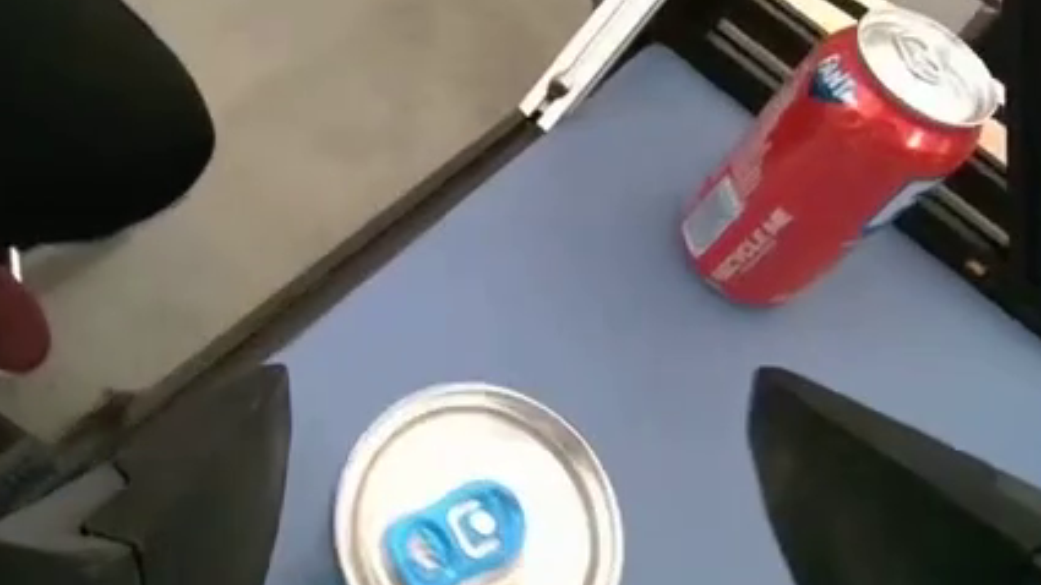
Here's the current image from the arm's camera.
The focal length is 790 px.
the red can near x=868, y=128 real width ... 6 cm.
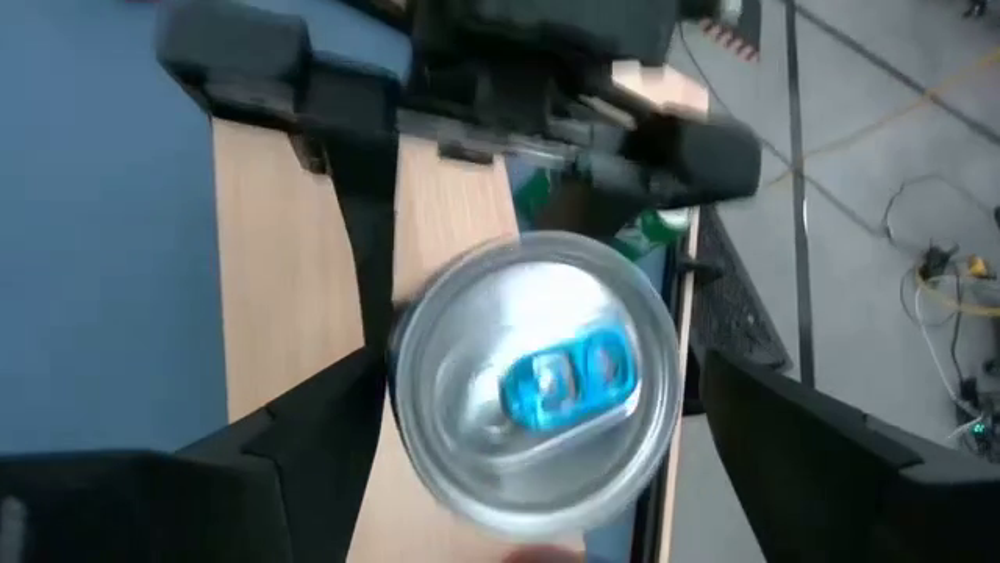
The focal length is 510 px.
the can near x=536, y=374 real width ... 6 cm.
